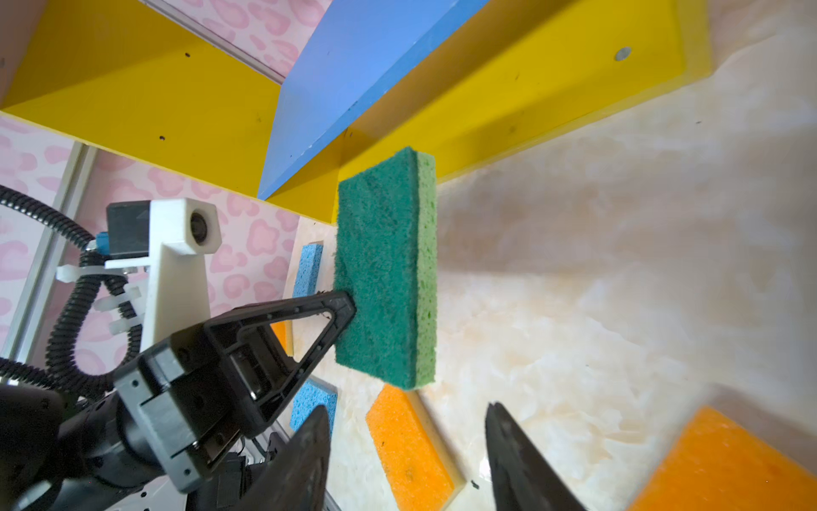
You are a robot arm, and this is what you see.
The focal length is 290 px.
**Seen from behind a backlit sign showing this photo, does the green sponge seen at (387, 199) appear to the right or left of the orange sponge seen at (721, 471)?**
Right

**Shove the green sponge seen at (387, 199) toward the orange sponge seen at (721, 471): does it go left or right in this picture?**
Right

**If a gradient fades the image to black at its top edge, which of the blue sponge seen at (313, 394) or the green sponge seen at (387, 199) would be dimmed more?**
The green sponge

